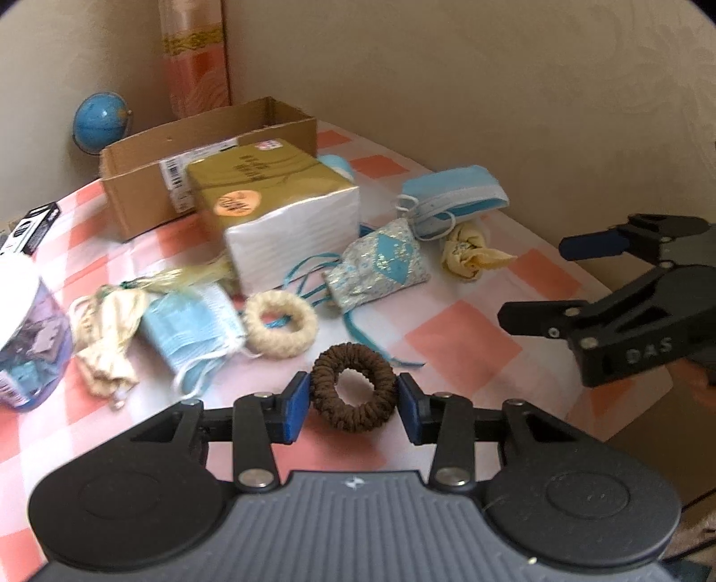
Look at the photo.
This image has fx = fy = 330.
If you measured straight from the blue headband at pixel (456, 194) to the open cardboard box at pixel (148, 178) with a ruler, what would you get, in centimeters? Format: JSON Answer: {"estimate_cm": 25.8}
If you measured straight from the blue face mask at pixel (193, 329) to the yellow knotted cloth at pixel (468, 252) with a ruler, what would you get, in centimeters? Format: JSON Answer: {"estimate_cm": 18.5}
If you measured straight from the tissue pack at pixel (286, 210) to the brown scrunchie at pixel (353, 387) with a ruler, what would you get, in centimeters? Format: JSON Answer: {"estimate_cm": 11.0}
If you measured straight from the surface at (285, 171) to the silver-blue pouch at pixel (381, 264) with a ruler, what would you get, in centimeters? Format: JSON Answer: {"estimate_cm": 9.8}
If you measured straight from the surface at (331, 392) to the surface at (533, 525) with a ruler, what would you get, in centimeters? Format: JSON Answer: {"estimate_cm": 10.7}
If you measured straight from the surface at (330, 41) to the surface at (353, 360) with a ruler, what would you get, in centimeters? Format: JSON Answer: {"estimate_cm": 48.7}
